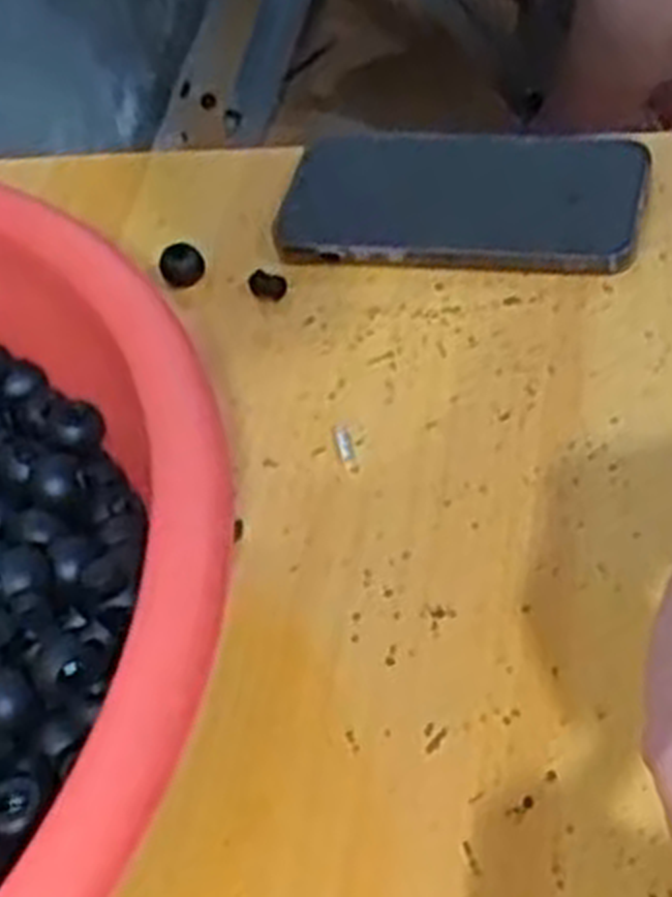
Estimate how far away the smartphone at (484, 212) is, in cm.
51.4
